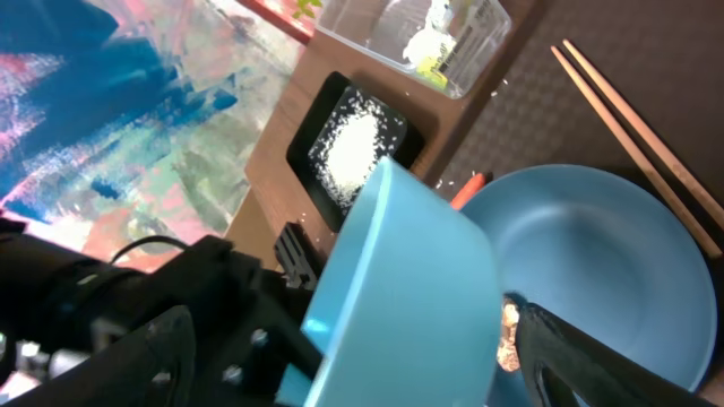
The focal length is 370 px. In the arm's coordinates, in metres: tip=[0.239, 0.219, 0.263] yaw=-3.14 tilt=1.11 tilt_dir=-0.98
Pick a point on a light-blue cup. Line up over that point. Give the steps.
Light-blue cup: at (401, 326)
Going straight down, the gripper lands at: (357, 336)
Offset right in the image ≈ 0.009 m
Offset up in the image ≈ 0.003 m
Image right, in the arm's axes = (cos(yaw), sin(yaw)) = (cos(-3.14), sin(-3.14)) = (-1.000, -0.002)
Image up, in the arm's axes = (-sin(yaw), cos(yaw)) = (0.002, -1.000)
Move = offset right · image right + offset up · image up = 0.009 · (-1.000, -0.002) + 0.003 · (0.002, -1.000) = (-0.009, -0.003) m
New position = tip + move = (0.239, 0.219) + (-0.009, -0.003) = (0.230, 0.216) m
Distance to move = √((-0.009)² + (-0.003)²) = 0.009 m
Lined up before the move (within 0.02 m)? 0.009 < 0.02, so yes
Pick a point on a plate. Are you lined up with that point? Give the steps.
Plate: at (596, 250)
Going straight down, the gripper lands at: (357, 336)
Offset right in the image ≈ -0.011 m, after correcting for the viewing angle (in raw pixels, the point is right of the landing spot)
Offset up in the image ≈ 0.079 m
Image right, in the arm's axes = (cos(yaw), sin(yaw)) = (cos(-3.14), sin(-3.14)) = (-1.000, -0.002)
Image up, in the arm's axes = (-sin(yaw), cos(yaw)) = (0.002, -1.000)
Move = offset right · image right + offset up · image up = -0.011 · (-1.000, -0.002) + 0.079 · (0.002, -1.000) = (0.011, -0.079) m
New position = tip + move = (0.239, 0.219) + (0.011, -0.079) = (0.250, 0.140) m
Distance to move = √(0.011² + (-0.079)²) = 0.080 m
Lined up (within 0.02 m)? 0.080 ≥ 0.02, so no
